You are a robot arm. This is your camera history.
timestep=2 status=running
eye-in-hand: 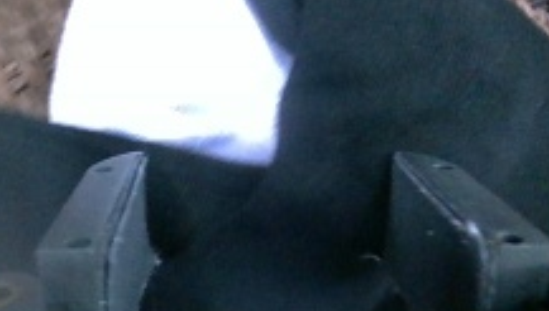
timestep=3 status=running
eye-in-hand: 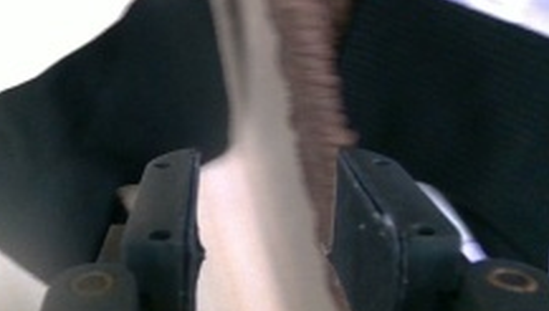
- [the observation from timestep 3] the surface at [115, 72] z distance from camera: 25 centimeters
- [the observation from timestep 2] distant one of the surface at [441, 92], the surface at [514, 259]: the surface at [441, 92]
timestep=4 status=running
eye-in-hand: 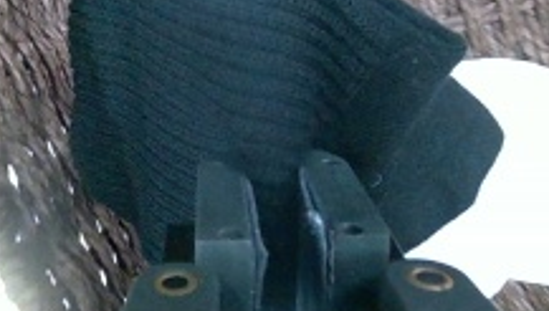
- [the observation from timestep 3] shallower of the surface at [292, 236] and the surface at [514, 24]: the surface at [514, 24]
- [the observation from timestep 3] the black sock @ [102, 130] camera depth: 25 centimeters
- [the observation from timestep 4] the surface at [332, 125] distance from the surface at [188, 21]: 4 centimeters
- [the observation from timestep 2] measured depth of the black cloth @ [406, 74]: 11 centimeters
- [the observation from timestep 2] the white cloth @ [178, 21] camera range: 13 centimeters
